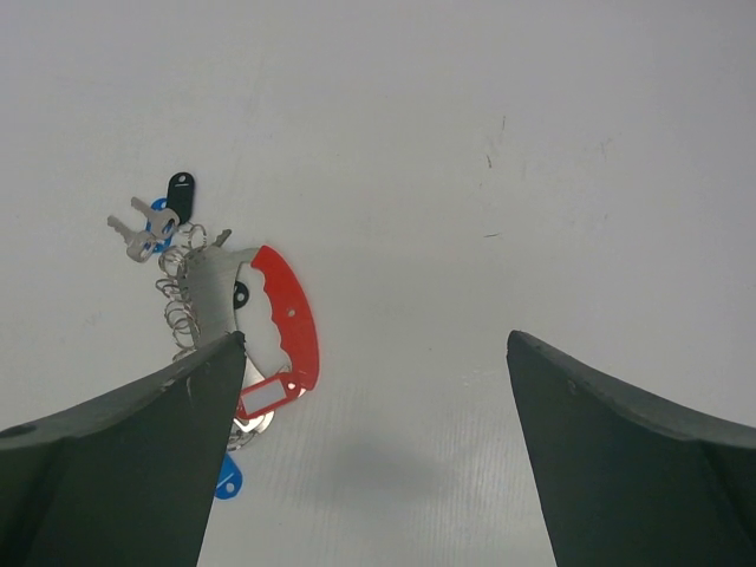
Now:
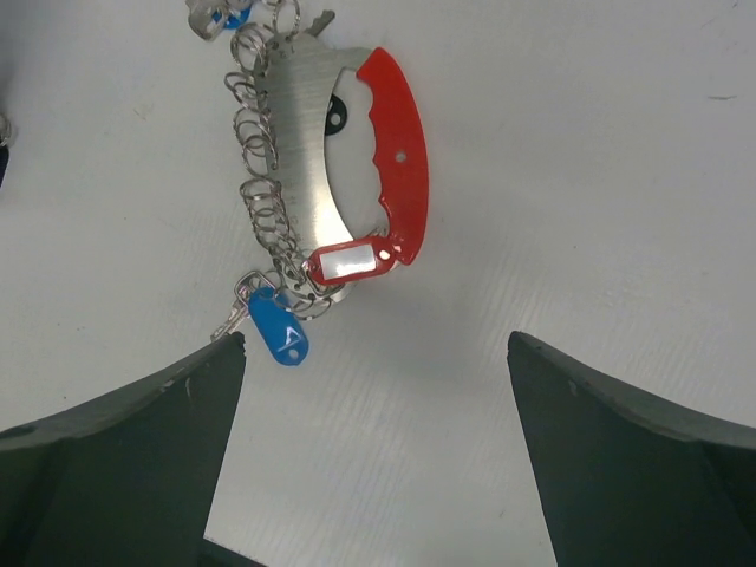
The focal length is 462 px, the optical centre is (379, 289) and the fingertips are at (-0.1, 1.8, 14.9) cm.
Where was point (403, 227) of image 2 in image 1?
[302, 362]
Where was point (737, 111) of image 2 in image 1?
[505, 241]
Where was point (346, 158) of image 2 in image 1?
[252, 322]
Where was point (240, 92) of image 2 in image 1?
[168, 291]
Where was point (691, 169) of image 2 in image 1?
[489, 281]
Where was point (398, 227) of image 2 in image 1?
[298, 363]
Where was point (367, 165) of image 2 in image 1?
[268, 324]
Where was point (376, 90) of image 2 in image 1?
[266, 272]
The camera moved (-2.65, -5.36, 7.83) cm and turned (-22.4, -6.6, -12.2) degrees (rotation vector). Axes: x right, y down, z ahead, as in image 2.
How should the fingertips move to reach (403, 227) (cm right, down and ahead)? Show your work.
Same point in image 1: (302, 362)
Lens distortion: small
Corrected for the turn = (302, 362) rotated by (22.4, 6.6, 12.2) degrees = (361, 168)
Parallax in y = 168 - 227 = -59 px
Pixels from centre = 168 - 289 = -121 px
Depth = (focal length * move down - pixels from centre * move ahead) / parallax = (462 * (-5.36) - (-121) * 7.83) / (-59) = (-2476.32 - (-947.43)) / (-59) = -1528.89 / (-59) = 25.9 cm
Right of the camera = (x - centre x) * depth / focal length = (403 - 379) * 25.9 / 462 = 1.3 cm
Down from the camera = (y - centre y) * depth / focal length = (227 - 289) * 25.9 / 462 = -3.5 cm
Offset = (right, down, depth) - fingertips = (1.3, -3.5, 25.9) - (-0.1, 1.8, 14.9) = (1.4, -5.3, 11.0) cm
Between the fingers? no
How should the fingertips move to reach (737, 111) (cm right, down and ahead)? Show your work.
Same point in image 1: (505, 241)
Lens distortion: small
Corrected for the turn = (505, 241) rotated by (22.4, 6.6, 12.2) degrees = (614, 75)
Parallax in x = 614 - 737 = -123 px
Pixels from centre = 614 - 379 = 235 px
Depth = (focal length * move right - pixels from centre * move ahead) / parallax = (462 * (-2.65) - 235 * 7.83) / (-123) = (-1224.3 - 1840.05) / (-123) = -3064.35 / (-123) = 24.9 cm
Right of the camera ~ 19.5 cm
Down from the camera ~ -9.7 cm
Offset = (right, down, depth) - fingertips = (19.5, -9.7, 24.9) - (-0.1, 1.8, 14.9) = (19.6, -11.5, 10.0) cm
Between the fingers? no
